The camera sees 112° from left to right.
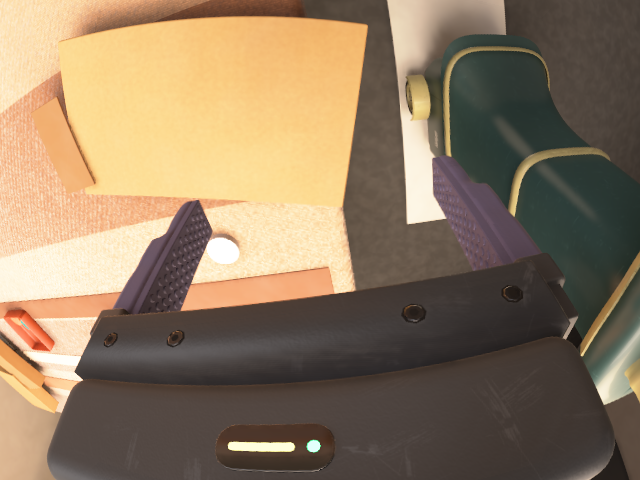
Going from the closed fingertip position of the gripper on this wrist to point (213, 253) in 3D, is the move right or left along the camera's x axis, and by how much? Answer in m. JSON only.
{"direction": "left", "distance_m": 0.139}

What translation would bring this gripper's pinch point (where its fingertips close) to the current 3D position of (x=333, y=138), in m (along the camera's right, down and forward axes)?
(0.015, -0.071, 0.136)

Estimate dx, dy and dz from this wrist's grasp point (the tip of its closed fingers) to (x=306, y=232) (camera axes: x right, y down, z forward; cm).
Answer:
(-1.5, 1.2, 26.2)

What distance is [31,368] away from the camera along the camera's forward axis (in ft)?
2.223

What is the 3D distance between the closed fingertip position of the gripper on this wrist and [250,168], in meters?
0.173

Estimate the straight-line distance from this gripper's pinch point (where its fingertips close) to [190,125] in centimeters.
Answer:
19.2

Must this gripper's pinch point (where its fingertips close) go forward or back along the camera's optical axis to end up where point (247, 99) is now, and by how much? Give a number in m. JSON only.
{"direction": "forward", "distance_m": 0.113}

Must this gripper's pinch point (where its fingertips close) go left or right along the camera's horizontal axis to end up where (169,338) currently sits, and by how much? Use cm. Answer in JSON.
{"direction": "left", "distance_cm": 3.1}

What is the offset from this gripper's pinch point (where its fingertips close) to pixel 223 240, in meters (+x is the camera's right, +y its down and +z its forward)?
(-0.121, 0.022, 0.257)

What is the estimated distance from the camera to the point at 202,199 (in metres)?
0.382

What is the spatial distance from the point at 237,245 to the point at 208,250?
0.135 feet

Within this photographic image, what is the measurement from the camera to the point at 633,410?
1.309m

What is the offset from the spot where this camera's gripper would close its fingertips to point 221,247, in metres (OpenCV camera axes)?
(-0.126, 0.031, 0.264)

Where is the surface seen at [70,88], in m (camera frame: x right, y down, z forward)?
(-0.252, -0.153, 0.239)

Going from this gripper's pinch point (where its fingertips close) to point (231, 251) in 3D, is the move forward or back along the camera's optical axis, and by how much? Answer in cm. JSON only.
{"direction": "forward", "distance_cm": 26.8}

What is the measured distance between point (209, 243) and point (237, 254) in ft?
0.131

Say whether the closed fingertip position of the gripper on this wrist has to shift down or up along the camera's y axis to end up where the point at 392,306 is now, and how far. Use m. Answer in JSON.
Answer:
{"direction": "down", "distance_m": 0.034}

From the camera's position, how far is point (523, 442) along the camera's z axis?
0.112ft

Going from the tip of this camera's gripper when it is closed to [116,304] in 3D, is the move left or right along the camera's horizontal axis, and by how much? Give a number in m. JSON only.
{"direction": "left", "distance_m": 0.069}

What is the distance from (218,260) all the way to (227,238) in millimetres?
41
